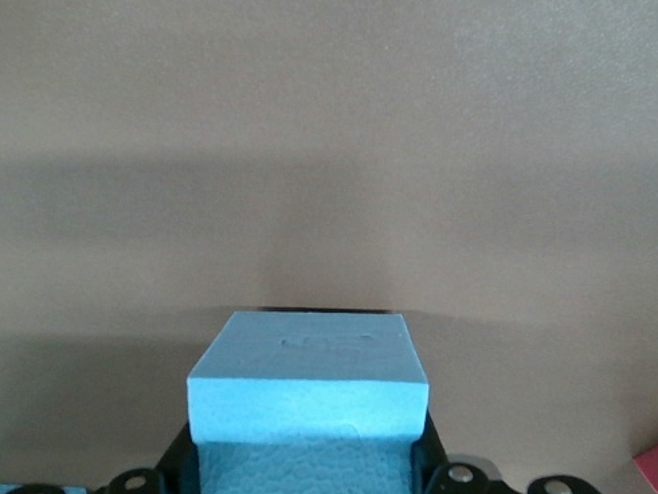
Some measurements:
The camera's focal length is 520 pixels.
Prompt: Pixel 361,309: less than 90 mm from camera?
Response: No

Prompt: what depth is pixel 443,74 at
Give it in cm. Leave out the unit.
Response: 16.8

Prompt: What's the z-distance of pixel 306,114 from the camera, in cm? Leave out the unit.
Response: 17.4

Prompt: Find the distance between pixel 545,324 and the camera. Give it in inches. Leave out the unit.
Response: 7.4

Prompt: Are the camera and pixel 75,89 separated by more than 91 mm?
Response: Yes

